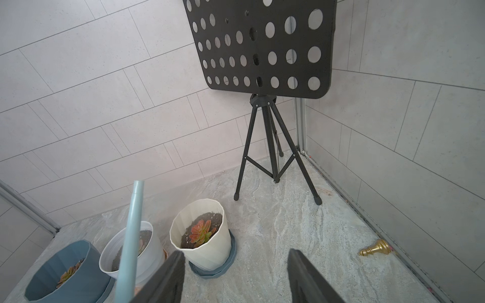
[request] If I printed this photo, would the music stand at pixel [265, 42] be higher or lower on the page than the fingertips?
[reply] higher
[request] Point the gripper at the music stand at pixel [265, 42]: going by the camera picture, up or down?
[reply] up
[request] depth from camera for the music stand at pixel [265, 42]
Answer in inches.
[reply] approximately 13 inches
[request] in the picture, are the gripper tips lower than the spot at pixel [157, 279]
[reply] no
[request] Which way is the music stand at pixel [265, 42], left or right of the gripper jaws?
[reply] right
